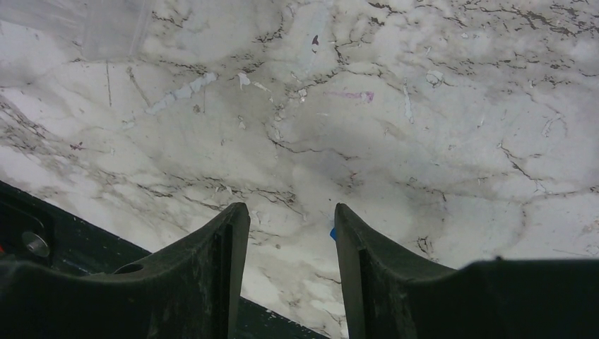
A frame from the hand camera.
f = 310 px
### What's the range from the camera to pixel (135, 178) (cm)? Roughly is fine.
23 cm

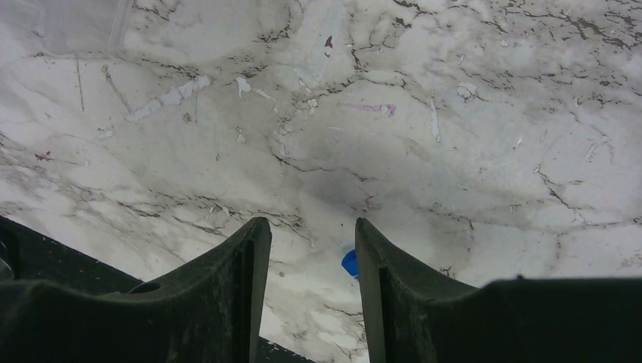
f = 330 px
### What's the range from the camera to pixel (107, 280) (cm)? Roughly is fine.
26 cm

